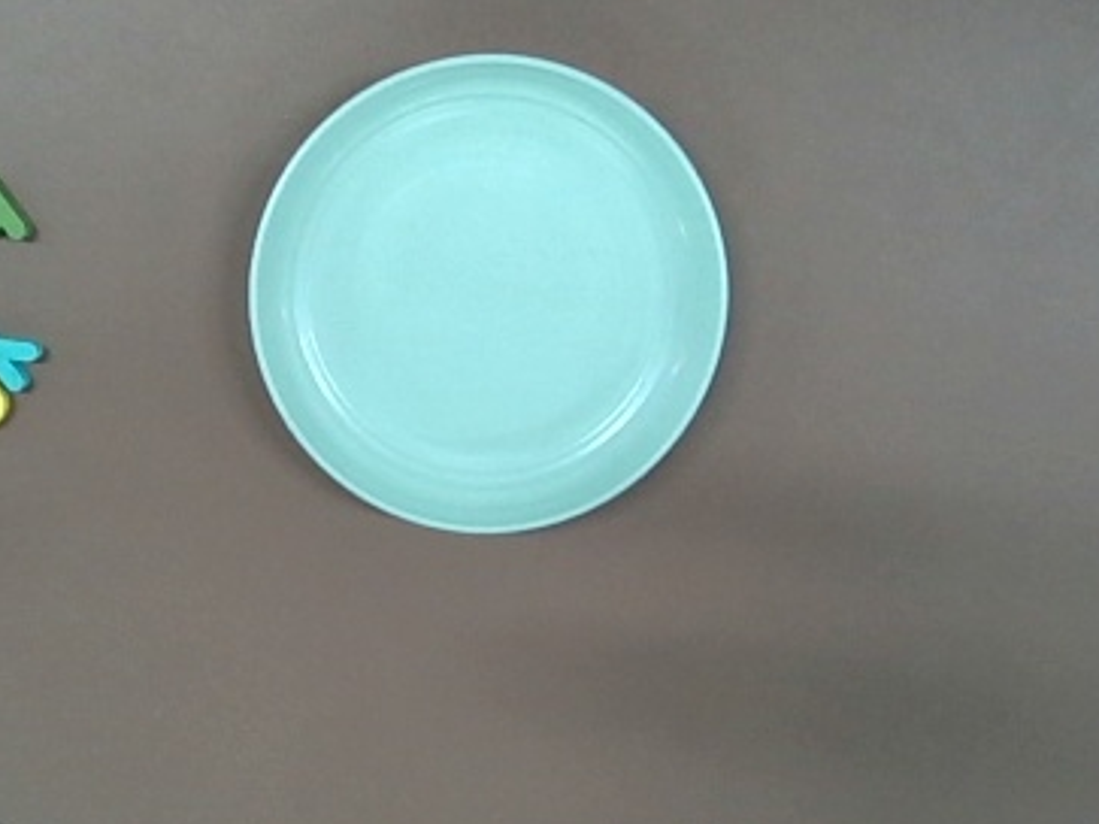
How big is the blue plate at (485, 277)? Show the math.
True size ≈ 19.9 cm
Opposite edges: (488, 56), (488, 531)
Size in the image = 531 − 56 = 475 px
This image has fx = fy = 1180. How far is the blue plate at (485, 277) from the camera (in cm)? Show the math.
Distance from the camera = focal length × true size / size in the image = 1180 × 19.9 / 475 = 49.4 cm
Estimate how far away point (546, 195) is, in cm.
49.7
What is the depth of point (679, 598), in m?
0.540
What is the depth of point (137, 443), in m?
0.527
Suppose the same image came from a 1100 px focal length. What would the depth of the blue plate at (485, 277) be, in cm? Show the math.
Distance from the camera = focal length × true size / size in the image = 1100 × 19.9 / 475 = 46.1 cm
